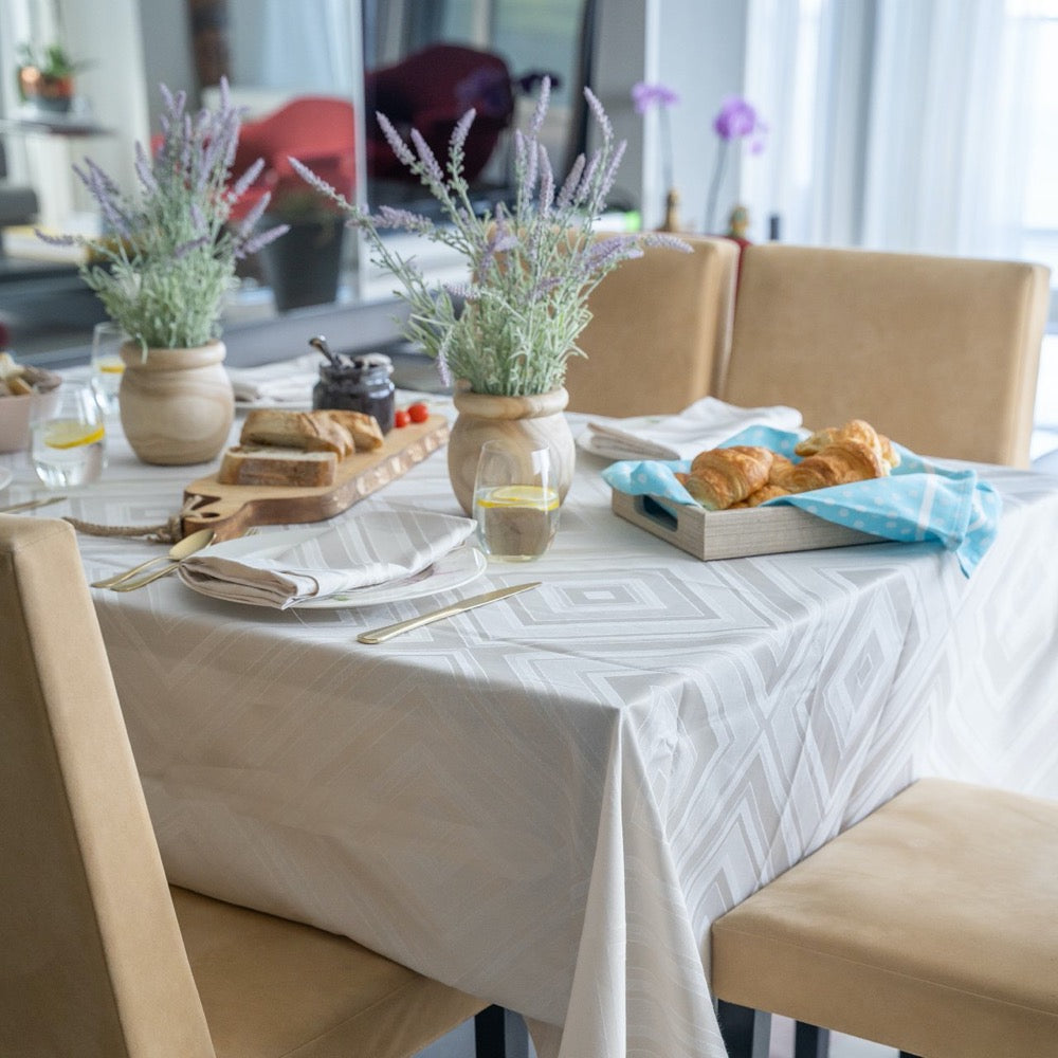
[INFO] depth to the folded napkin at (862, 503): 1.88 meters
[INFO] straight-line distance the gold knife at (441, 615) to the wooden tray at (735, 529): 0.30 meters
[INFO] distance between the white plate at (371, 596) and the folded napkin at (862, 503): 0.45 meters
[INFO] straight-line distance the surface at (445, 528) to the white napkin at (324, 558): 0.12 meters
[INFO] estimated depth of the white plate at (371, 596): 1.75 meters
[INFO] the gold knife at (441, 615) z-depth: 1.73 meters
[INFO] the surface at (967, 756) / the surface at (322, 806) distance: 0.70 meters
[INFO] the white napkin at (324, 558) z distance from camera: 1.81 meters
